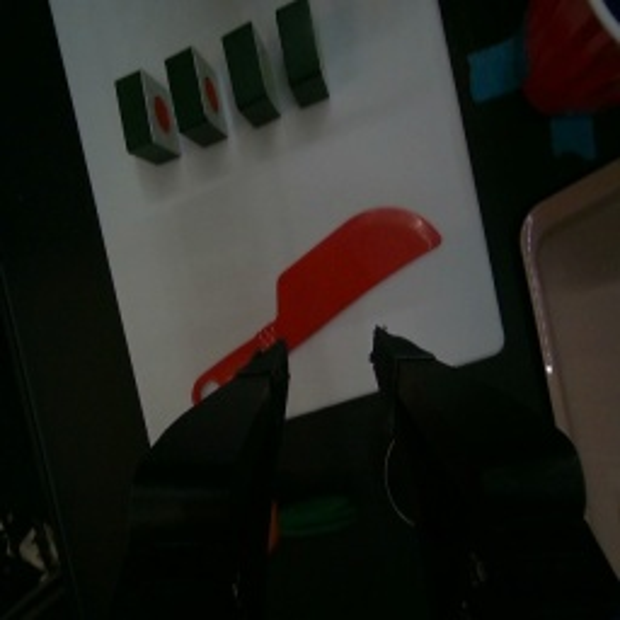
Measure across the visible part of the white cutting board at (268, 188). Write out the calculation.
Real size ≈ 27.1 cm
Edges: (103, 222), (466, 148)
Size in the image = √((466 − 103)² + (222 − 148)²) = 370 px
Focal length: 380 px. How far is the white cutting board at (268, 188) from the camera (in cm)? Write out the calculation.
Distance = focal length × real size ÷ size in the image = 380 × 27.1 ÷ 370 = 27.8 cm
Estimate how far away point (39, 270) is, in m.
0.31
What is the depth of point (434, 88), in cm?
25.3
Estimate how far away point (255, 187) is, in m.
0.28
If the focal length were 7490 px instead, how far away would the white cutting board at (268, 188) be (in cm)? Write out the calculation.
Distance = focal length × real size ÷ size in the image = 7490 × 27.1 ÷ 370 = 548.6 cm
